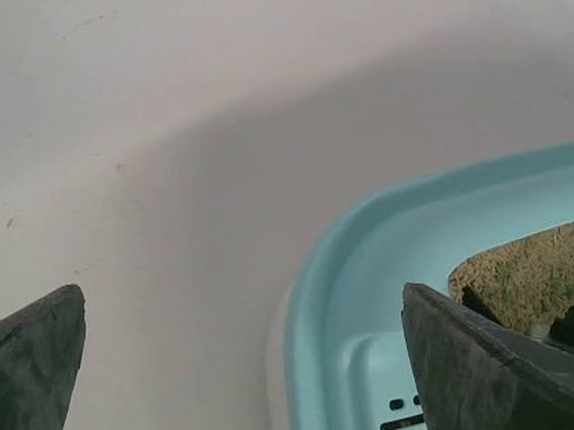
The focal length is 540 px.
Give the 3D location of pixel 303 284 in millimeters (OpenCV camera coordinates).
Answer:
(6, 28, 220)

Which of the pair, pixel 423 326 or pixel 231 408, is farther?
pixel 231 408

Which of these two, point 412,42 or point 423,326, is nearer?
point 423,326

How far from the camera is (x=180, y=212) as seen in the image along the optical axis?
0.293m

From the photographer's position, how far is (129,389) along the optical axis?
25.9cm

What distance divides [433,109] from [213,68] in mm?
166

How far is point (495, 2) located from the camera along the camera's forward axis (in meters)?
0.457

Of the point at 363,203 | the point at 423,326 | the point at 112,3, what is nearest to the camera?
the point at 423,326

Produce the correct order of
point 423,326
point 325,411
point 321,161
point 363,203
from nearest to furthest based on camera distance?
point 423,326 → point 325,411 → point 363,203 → point 321,161

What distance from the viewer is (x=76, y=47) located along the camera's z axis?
0.290m

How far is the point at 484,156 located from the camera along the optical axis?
1.335 ft

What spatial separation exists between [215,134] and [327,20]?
0.411 feet

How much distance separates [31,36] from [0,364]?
0.237 meters

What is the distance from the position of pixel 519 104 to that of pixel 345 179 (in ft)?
0.606

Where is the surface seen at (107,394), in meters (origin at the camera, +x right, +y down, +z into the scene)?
(-0.088, 0.088, 0.254)

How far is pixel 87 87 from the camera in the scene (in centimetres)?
28.7

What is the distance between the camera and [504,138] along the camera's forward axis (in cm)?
42.2

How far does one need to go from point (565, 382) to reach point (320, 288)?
5.46 inches

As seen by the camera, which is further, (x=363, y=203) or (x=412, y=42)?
(x=412, y=42)

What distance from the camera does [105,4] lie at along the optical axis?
0.998ft

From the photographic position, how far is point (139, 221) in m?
0.282

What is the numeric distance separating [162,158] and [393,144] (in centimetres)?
16.0

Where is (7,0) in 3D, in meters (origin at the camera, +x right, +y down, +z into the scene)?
(-0.149, -0.115, 0.280)
